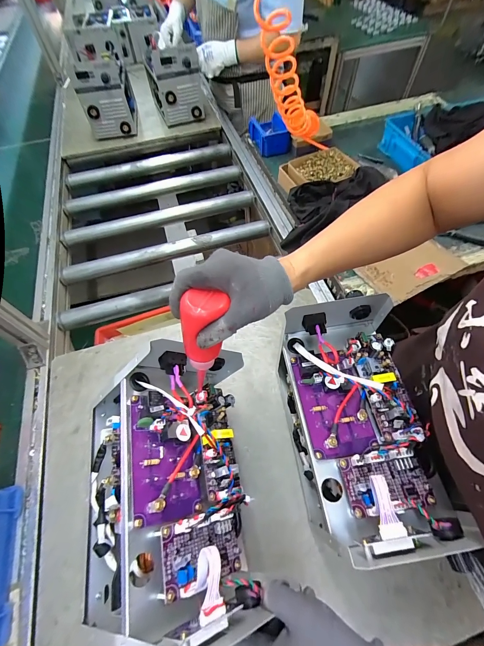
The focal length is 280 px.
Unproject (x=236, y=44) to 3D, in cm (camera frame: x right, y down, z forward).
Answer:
(-1.8, -94.8, 95.7)

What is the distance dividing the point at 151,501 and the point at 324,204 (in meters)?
0.715

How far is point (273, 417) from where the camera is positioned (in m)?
0.526

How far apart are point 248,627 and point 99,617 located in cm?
20.6

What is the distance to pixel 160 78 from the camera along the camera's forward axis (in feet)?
3.170

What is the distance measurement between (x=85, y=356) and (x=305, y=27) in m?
2.094

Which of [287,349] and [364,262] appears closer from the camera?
[364,262]

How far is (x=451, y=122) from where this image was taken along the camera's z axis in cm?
82.4

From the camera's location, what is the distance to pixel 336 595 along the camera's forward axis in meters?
0.402

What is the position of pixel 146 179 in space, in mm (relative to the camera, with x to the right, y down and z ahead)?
(-362, -546, 1069)

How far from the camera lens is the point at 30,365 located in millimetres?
594

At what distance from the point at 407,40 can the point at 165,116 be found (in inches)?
68.29

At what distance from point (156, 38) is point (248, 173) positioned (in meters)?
0.636

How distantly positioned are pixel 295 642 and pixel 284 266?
0.331m

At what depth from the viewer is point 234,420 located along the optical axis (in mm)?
524

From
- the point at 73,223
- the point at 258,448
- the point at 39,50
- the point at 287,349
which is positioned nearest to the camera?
the point at 287,349

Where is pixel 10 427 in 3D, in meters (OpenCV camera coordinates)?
(-0.439, 0.199, 0.534)

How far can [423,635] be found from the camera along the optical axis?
37.5cm

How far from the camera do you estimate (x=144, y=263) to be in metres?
0.771

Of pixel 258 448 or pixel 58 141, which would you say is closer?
pixel 258 448

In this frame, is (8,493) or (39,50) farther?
(39,50)

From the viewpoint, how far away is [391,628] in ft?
1.244

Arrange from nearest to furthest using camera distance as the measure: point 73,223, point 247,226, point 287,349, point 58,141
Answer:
point 287,349
point 247,226
point 73,223
point 58,141
